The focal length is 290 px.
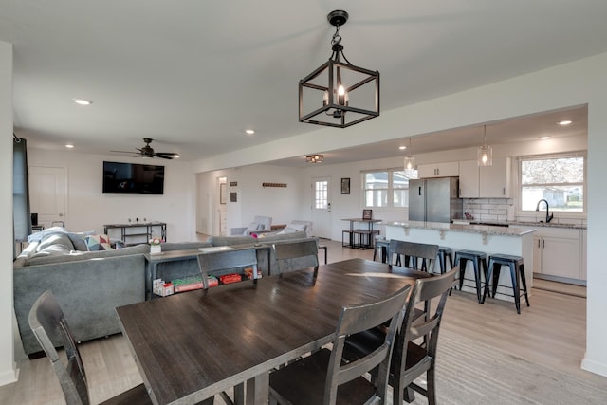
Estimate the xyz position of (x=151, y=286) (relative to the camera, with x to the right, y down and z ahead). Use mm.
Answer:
(-1502, 833, 2875)

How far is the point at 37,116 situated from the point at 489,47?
17.0ft

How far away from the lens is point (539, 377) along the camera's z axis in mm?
2193

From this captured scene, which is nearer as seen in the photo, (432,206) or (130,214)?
(432,206)

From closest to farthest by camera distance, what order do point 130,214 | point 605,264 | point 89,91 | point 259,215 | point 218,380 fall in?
point 218,380
point 605,264
point 89,91
point 130,214
point 259,215

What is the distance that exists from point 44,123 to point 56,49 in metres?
2.88

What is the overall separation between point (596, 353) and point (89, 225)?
349 inches

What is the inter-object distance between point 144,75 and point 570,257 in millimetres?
6161

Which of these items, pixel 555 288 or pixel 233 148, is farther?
pixel 233 148

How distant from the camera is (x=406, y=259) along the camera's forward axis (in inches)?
176

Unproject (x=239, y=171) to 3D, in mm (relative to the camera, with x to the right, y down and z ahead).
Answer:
(-1934, -946, 8805)

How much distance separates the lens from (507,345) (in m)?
2.65

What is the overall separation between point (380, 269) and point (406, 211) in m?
5.58

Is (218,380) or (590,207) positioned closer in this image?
(218,380)

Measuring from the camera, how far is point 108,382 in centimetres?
213

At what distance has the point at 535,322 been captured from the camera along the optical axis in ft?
10.3

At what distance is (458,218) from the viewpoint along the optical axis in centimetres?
613

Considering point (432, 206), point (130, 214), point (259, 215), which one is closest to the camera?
point (432, 206)

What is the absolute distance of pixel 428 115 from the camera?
10.6 feet

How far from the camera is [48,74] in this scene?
259cm

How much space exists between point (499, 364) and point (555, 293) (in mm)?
2579

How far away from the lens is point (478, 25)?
1835 millimetres

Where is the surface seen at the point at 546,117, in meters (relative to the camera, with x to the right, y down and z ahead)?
(3.13, -1.10, 3.75)
